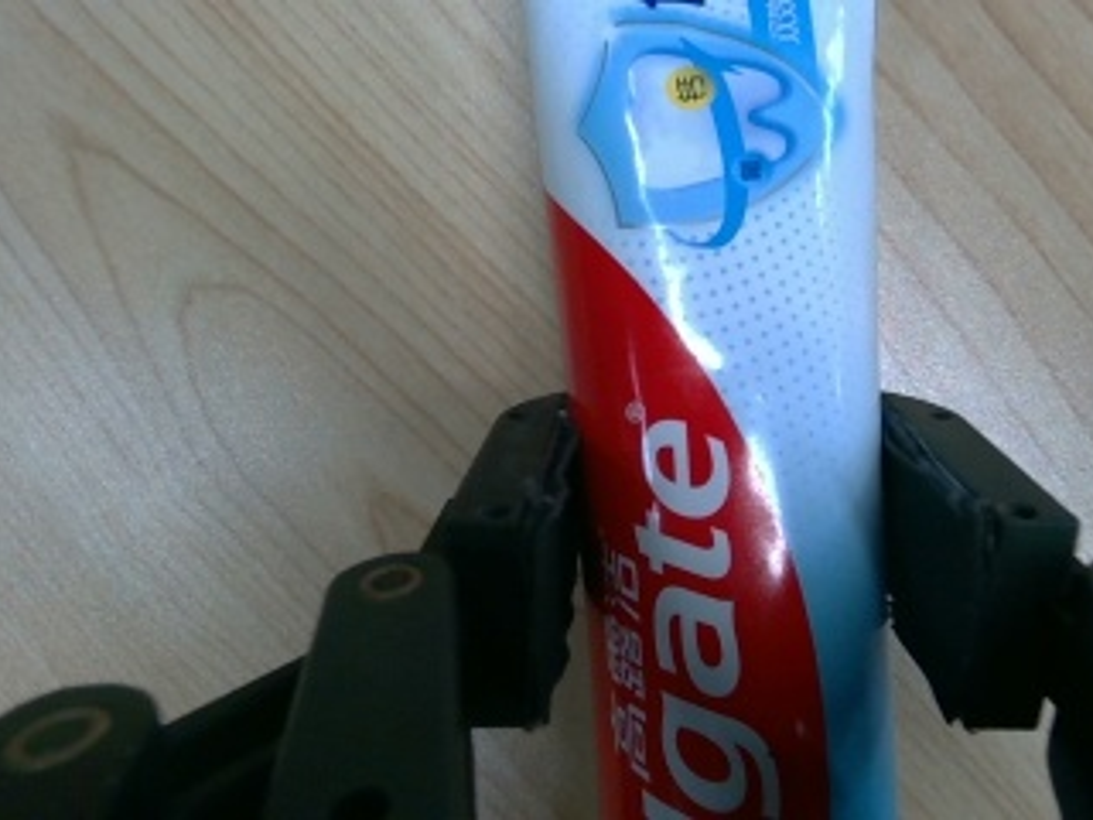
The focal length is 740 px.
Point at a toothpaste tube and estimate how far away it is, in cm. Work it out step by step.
Position in the image: (701, 93)
Opposite edges: (575, 412), (875, 404)
Size in the image = √((875 − 575)² + (412 − 404)²) = 300 px
Physical size ≈ 3.3 cm
Depth = focal length × physical size / size in the image = 740 × 3.3 / 300 = 8.1 cm
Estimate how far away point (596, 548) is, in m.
0.083
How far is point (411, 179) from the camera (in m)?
0.113
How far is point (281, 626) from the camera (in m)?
0.115
